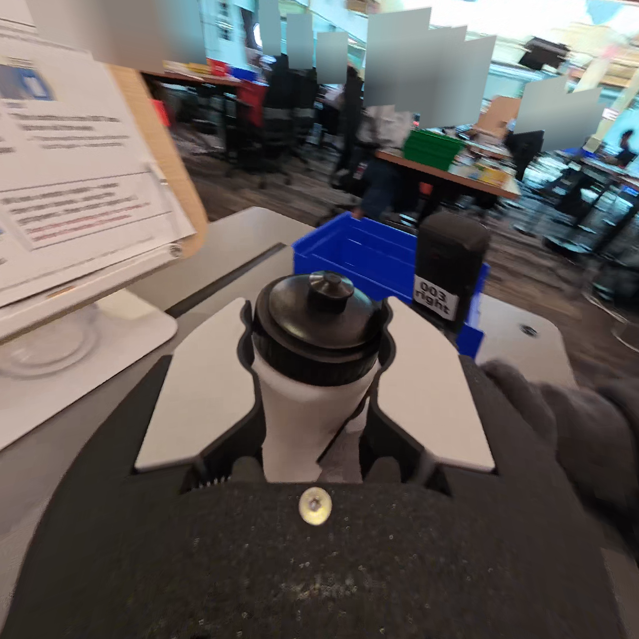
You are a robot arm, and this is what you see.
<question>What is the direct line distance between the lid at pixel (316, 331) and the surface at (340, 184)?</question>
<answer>About 85.0 inches apart.</answer>
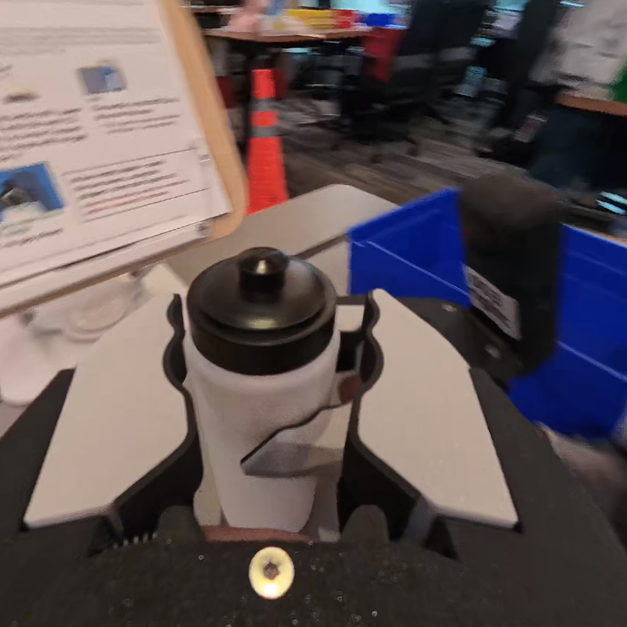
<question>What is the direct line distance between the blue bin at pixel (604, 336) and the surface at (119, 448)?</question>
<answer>About 21.1 inches apart.</answer>
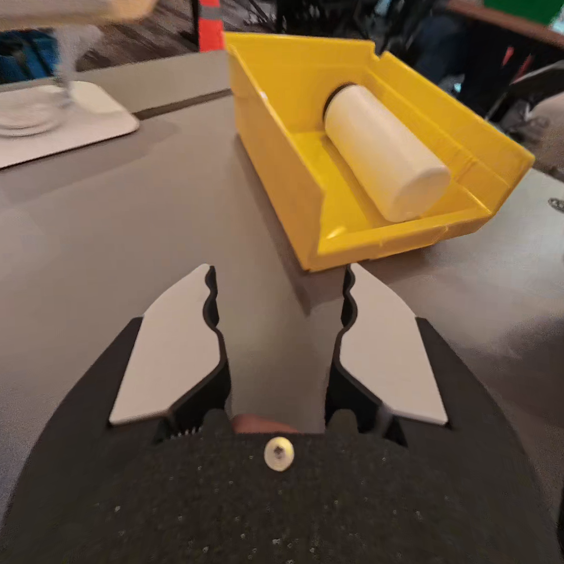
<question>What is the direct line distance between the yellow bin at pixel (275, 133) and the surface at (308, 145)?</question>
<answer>About 7.1 inches apart.</answer>
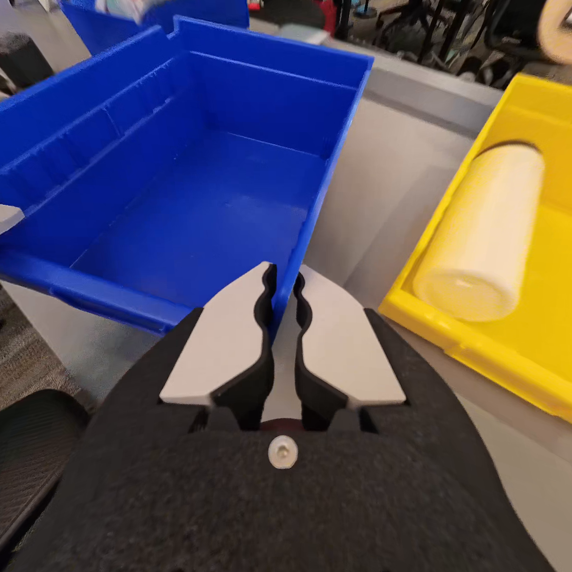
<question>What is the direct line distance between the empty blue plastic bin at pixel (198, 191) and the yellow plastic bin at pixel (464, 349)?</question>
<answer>About 11.5 inches apart.</answer>
